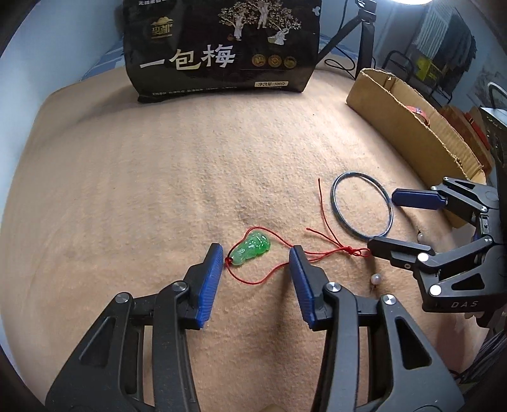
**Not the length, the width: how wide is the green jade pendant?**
About 13mm.

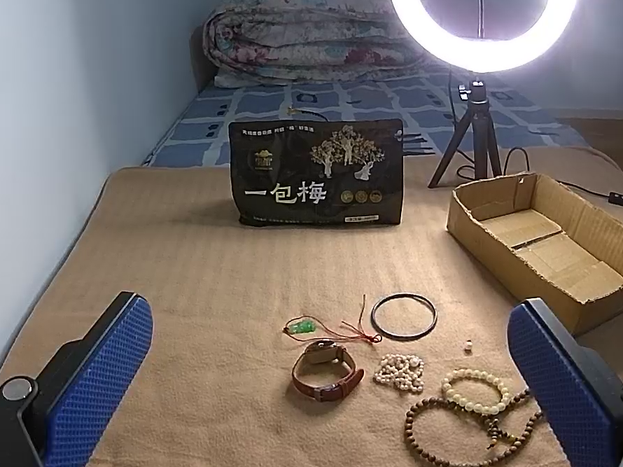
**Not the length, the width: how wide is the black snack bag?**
About 142mm.

